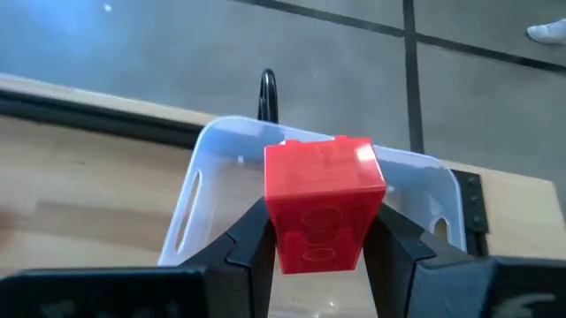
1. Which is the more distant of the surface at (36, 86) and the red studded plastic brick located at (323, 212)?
surface at (36, 86)
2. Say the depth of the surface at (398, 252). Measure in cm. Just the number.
7.0
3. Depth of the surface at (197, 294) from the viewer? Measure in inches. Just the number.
1.4
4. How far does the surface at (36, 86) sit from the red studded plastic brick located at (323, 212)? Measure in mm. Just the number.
331
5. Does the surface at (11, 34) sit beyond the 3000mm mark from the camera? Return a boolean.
false
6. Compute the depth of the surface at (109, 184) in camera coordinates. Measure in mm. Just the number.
256
